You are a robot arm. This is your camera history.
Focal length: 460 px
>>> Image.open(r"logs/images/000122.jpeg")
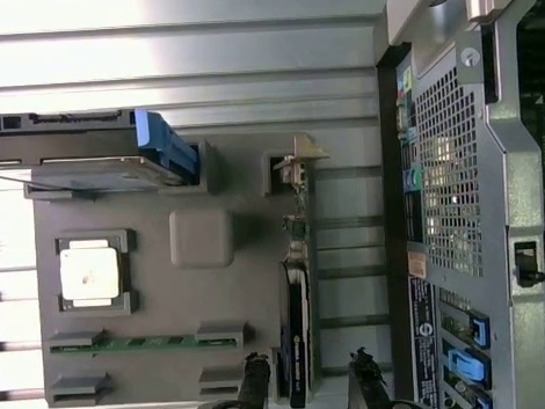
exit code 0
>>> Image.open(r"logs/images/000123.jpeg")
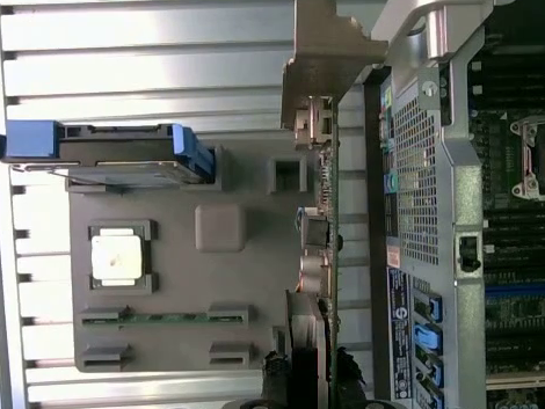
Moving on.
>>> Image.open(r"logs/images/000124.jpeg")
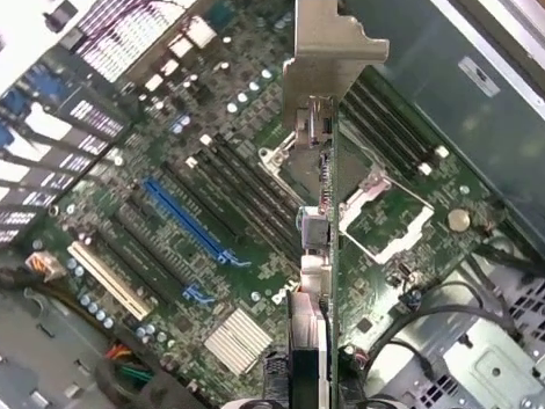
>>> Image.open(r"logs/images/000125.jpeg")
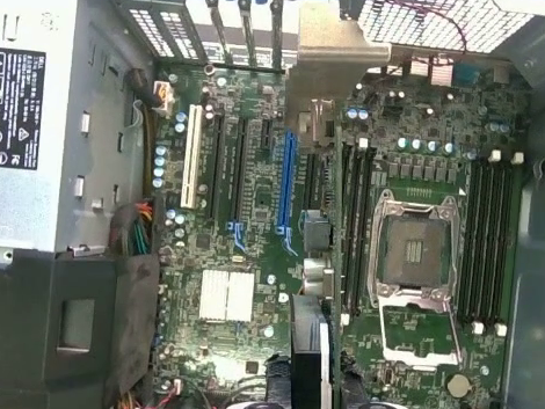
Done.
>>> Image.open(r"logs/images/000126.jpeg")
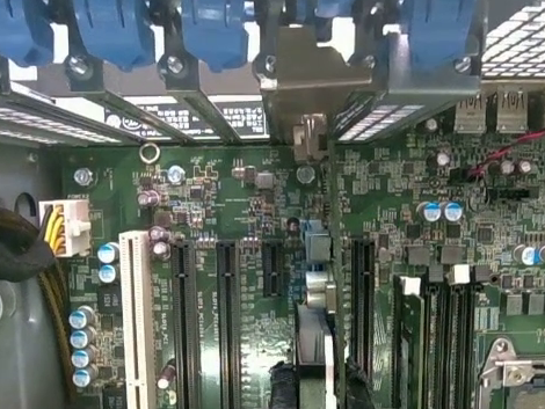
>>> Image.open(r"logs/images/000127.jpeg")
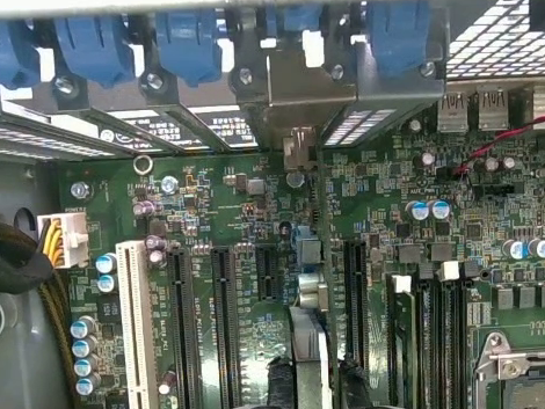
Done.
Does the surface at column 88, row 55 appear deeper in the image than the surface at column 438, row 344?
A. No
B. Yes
A.

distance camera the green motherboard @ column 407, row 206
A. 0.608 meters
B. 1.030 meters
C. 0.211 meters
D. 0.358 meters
C.

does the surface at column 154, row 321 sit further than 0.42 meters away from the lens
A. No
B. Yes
A.

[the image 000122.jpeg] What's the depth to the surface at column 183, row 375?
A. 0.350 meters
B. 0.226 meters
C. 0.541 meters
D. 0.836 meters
A.

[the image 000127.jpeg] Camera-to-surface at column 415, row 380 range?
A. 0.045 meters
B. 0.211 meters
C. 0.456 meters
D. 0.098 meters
B.

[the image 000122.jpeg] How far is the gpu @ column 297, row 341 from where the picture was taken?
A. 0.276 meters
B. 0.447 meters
A.

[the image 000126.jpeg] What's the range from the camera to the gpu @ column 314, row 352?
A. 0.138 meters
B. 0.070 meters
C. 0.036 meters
A.

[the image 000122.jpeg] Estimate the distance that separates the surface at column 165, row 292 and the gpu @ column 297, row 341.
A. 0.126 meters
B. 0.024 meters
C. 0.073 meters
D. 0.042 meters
A.

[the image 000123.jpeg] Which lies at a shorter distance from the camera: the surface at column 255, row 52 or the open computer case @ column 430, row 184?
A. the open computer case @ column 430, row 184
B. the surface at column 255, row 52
A.

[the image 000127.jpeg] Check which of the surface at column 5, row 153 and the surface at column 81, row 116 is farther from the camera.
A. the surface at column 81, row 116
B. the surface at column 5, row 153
B.

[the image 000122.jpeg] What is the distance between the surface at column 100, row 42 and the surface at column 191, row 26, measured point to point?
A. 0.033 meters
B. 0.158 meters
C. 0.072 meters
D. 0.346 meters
C.

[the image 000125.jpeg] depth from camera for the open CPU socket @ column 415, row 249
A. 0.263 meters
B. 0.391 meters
B.

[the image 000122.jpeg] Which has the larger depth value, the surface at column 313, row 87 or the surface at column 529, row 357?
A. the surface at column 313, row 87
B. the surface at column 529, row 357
A.

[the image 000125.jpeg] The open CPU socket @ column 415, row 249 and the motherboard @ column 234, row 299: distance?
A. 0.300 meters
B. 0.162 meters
B.

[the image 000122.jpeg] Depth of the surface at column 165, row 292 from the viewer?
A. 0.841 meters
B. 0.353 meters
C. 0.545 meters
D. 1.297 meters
B.

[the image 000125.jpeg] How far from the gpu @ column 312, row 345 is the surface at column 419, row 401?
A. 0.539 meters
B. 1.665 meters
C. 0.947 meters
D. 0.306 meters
D.

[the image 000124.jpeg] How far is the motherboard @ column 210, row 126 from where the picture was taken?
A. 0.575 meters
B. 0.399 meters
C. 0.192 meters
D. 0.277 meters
B.

